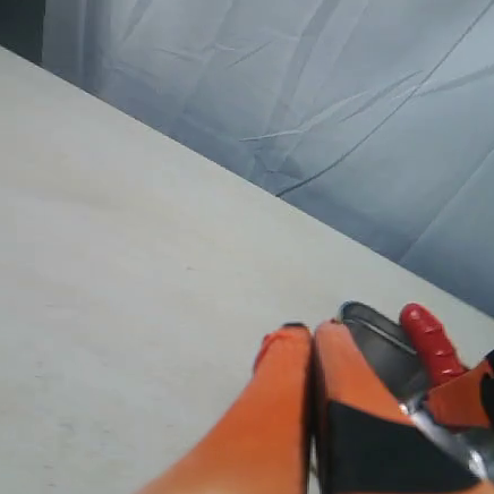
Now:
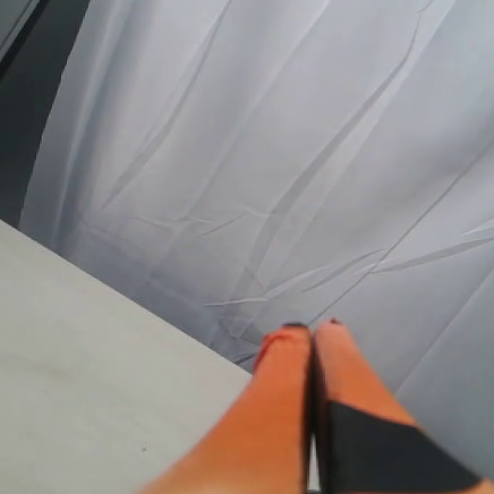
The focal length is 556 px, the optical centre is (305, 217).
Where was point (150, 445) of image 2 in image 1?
[199, 266]
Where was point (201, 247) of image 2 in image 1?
[230, 78]
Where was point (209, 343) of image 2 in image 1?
[248, 178]
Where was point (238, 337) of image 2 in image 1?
[276, 170]
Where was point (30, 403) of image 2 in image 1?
[77, 230]
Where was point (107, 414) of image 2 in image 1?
[154, 239]
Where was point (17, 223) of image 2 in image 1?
[41, 63]
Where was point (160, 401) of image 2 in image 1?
[205, 228]
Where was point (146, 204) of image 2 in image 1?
[168, 33]
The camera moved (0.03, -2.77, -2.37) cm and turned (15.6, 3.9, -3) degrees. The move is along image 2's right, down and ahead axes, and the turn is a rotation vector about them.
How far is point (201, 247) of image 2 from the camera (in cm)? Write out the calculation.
Same point in image 1: (230, 78)
Lens distortion: small
Without the rotation = (230, 78) rotated by (-15.6, -3.9, 3) degrees = (197, 227)
Disparity in y = 227 − 247 = -20 px
Pixels from centre = 227 − 217 = 10 px
Depth = (focal length × move down − pixels from centre × move ahead) / disparity = (556 × (-2.77) − 10 × (-2.37)) / (-20) = (-1540.12 − (-23.7)) / (-20) = -1516.42 / (-20) = 75.8 cm
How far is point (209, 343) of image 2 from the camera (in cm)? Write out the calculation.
Same point in image 1: (248, 178)
Lens distortion: small
Without the rotation = (248, 178) rotated by (-15.6, -3.9, 3) degrees = (206, 327)
Disparity in y = 327 − 343 = -16 px
Pixels from centre = 327 − 217 = 110 px
Depth = (focal length × move down − pixels from centre × move ahead) / disparity = (556 × (-2.77) − 110 × (-2.37)) / (-16) = (-1540.12 − (-260.7)) / (-16) = -1279.42 / (-16) = 80.0 cm
